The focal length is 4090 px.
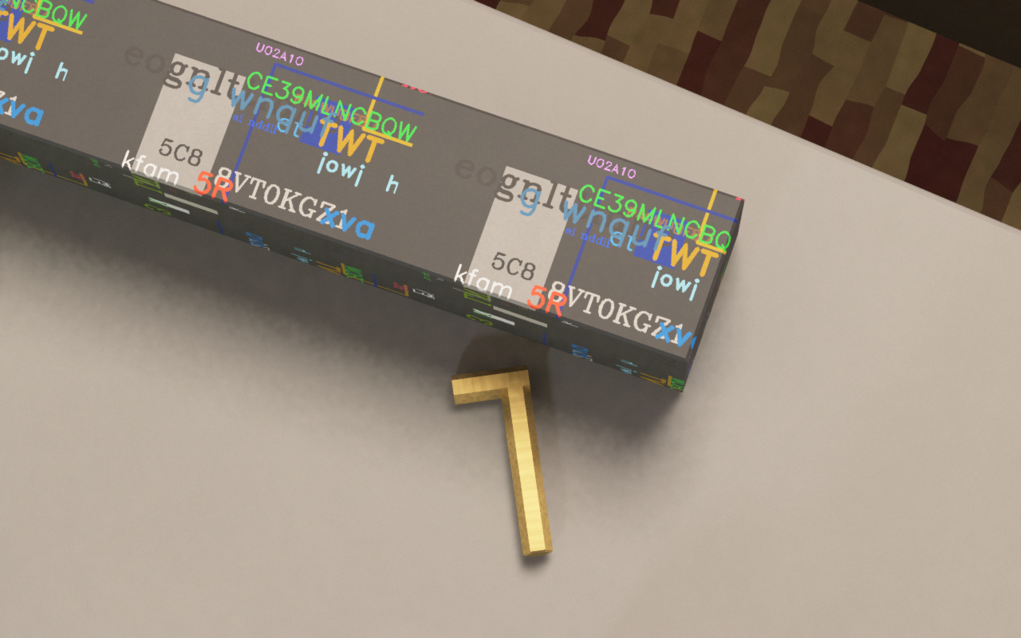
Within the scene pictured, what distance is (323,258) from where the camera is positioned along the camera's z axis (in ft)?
3.35

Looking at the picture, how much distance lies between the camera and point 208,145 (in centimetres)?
100.0

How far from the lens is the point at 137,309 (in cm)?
103.3

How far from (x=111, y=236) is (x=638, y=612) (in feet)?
0.54

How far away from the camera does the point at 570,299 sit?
3.253 ft

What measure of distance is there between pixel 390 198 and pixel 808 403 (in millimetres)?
119

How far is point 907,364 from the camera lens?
40.48 inches

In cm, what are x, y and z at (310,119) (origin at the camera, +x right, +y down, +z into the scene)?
(-4.9, -4.9, 100.1)

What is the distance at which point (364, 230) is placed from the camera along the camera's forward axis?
1.00 meters

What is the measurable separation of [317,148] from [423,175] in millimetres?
27

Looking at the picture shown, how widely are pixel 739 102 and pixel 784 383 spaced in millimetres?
862

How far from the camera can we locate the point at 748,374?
3.373 feet

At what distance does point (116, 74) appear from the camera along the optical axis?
100.4 centimetres

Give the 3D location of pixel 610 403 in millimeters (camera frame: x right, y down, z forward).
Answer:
(25, 21, 1027)

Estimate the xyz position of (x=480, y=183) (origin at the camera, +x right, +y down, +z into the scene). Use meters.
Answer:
(-0.007, -0.033, 0.998)

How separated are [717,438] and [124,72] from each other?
174mm

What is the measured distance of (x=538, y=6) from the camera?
1891mm
